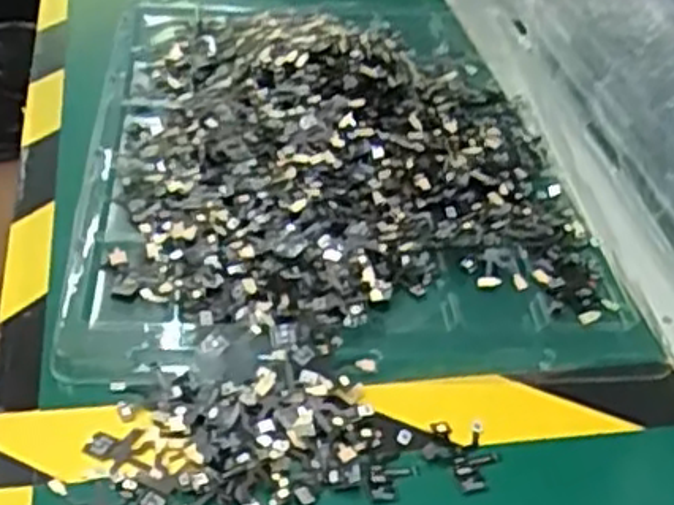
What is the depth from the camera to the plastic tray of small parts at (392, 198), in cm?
54.4
